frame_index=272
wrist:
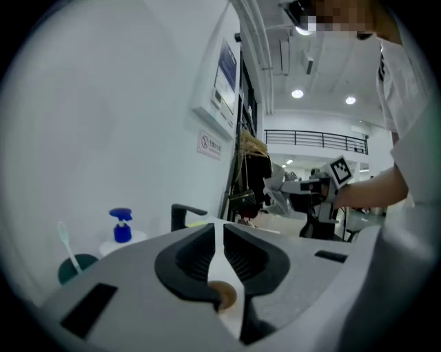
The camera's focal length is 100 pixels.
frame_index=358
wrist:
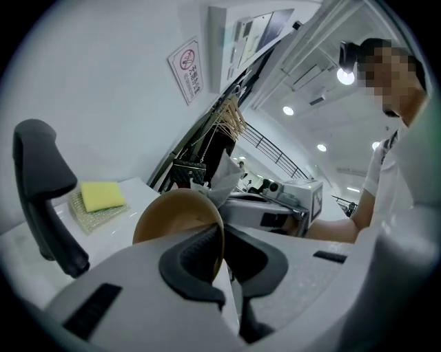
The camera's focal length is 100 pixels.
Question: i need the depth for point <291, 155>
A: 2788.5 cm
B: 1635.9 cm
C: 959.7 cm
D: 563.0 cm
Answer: D

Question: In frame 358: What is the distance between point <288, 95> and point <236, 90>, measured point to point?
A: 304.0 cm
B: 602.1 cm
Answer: B

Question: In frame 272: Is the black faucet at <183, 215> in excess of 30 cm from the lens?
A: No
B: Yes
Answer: A

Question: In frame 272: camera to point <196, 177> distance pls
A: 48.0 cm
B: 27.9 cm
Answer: A

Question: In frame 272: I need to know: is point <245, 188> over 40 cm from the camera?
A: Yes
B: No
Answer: A

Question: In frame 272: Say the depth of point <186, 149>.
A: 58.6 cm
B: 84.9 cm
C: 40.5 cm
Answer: C

